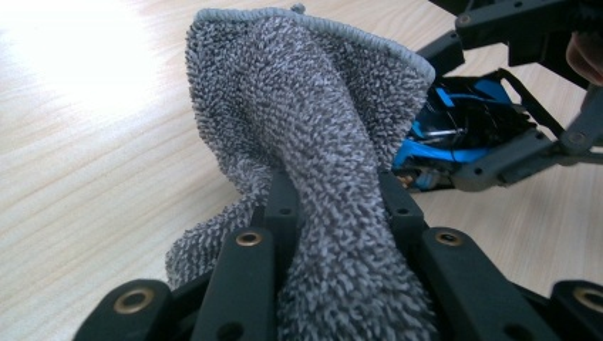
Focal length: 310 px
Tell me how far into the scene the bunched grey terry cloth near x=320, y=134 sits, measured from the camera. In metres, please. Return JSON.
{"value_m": 0.085}
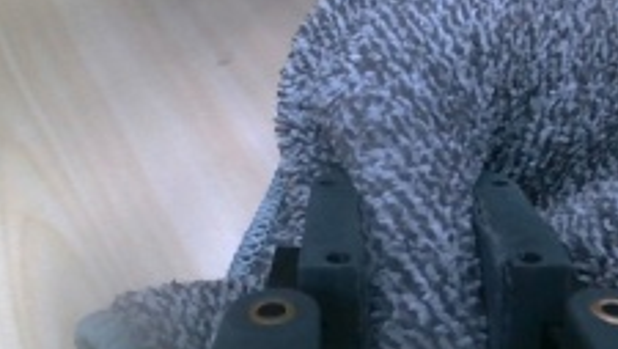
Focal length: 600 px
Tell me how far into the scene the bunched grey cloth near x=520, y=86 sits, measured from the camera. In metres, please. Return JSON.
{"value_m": 0.089}
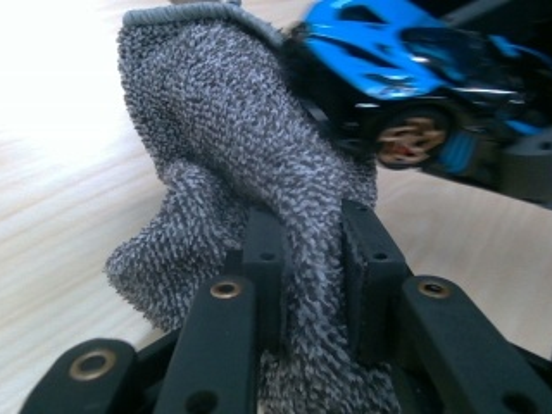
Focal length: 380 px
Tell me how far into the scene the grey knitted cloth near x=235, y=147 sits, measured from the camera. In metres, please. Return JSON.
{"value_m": 0.104}
